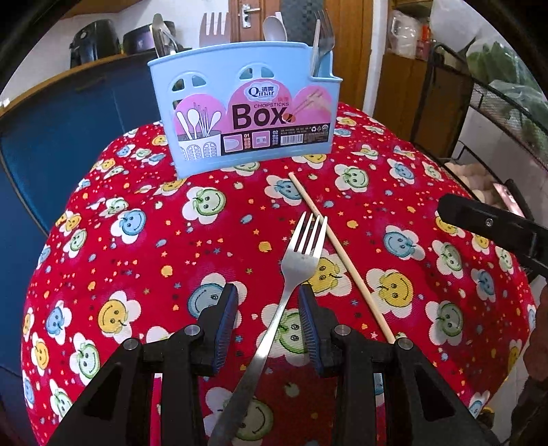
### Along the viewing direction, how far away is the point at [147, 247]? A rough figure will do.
15 centimeters.

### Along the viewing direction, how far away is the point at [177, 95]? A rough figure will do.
15 centimeters.

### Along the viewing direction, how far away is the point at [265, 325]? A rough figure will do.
11 centimeters.

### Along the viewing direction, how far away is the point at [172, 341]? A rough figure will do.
7 centimeters.

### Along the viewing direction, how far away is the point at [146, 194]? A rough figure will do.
20 centimeters.

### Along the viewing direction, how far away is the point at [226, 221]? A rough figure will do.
17 centimeters.

